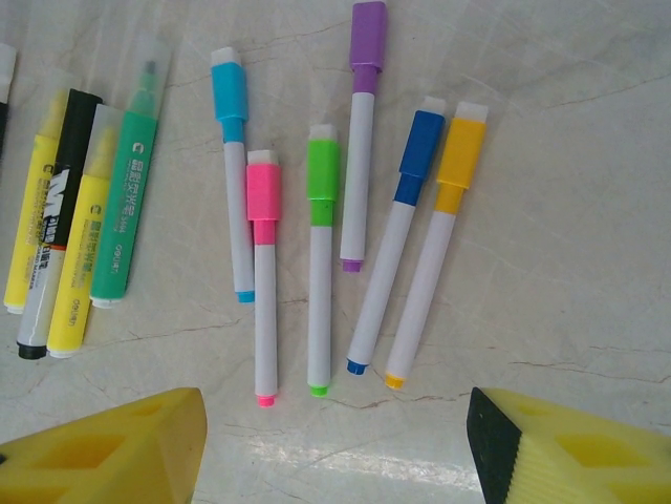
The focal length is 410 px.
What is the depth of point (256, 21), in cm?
18.8
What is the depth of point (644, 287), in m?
0.145
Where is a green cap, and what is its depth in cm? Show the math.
Location: (322, 146)
Opposite edges: (323, 125), (323, 226)
Size in the image = 226 - 125 = 101 px
True size ~ 4.1 cm
Depth = focal length * true size / size in the image = 410 * 4.1 / 101 = 16.6 cm
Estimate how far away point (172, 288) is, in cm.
20.6
